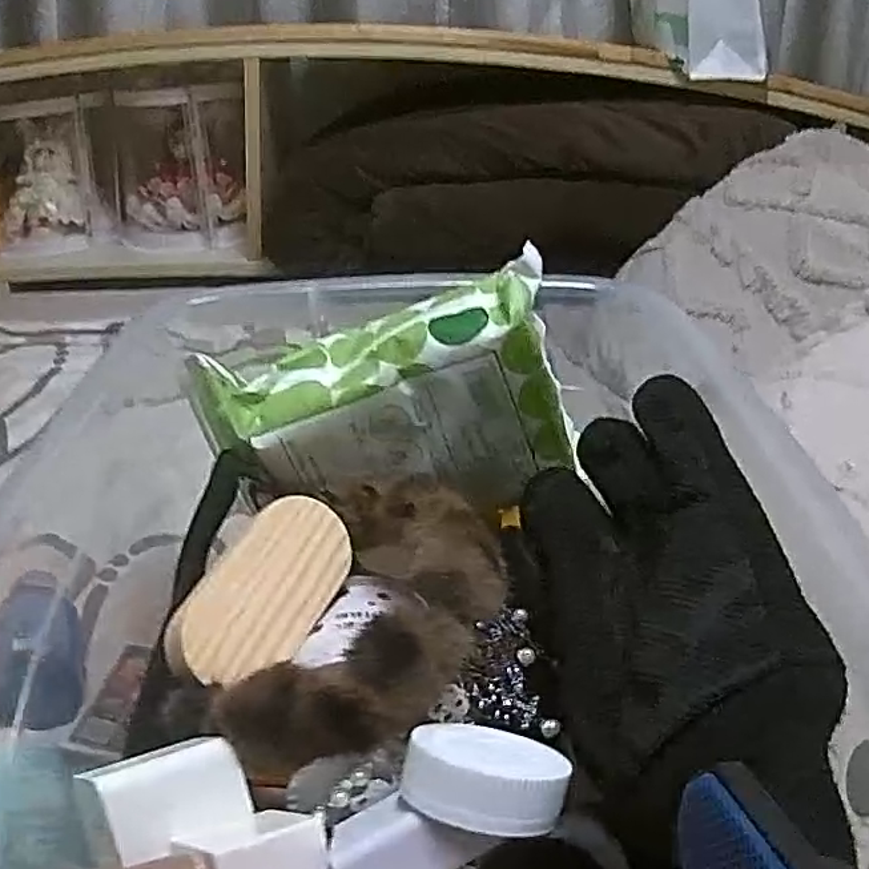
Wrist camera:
Is the black glove at x=676, y=604 closer to the right or left edge of the photo?
right

Suppose a robot must pull the wooden brush at x=257, y=604, not push it, so it ends up further off-centre in the image. Which side of the wooden brush at x=257, y=604 should the gripper hold, right or left?
left

Imagine walking toward the camera from a point far beyond both objects along its line of sight. Which would you reach second, the green wipes pack at x=397, y=405 or the black glove at x=676, y=604?
the black glove

In pixel coordinates, is x of the green wipes pack at x=397, y=405 minus x of the wooden brush at x=257, y=604 negative or positive?
positive

Suppose an object were set at the exact midpoint of the green wipes pack at x=397, y=405 and the black glove at x=676, y=604. Would it show up right of the green wipes pack at x=397, y=405 in the image?
yes

Rotate this image 180 degrees: would the wooden brush at x=257, y=604 then appear lower than the green wipes pack at x=397, y=405?
no

